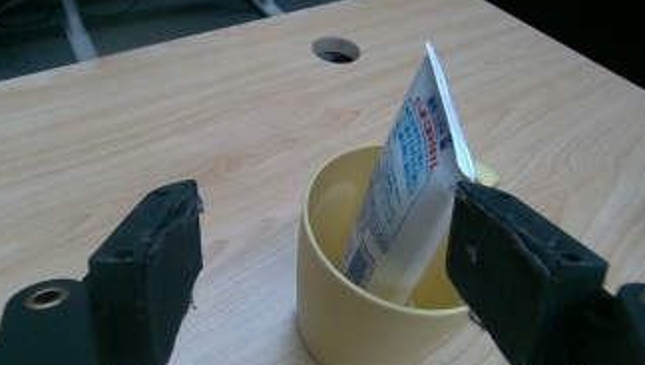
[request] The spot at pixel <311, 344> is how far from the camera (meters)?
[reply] About 0.224 m.
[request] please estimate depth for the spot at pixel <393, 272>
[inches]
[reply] 6.5 in from the camera.
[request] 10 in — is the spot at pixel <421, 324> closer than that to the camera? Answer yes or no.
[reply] yes
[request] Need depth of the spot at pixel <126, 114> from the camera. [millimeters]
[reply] Roughly 338 mm.
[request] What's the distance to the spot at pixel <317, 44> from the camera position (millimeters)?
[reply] It's 449 mm away.
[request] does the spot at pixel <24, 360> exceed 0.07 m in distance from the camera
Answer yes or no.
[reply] no
